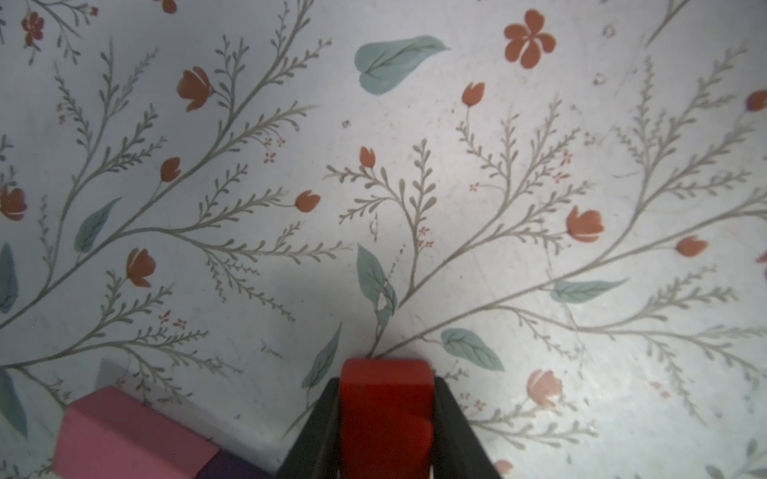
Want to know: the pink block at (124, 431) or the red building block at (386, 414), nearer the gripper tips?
the red building block
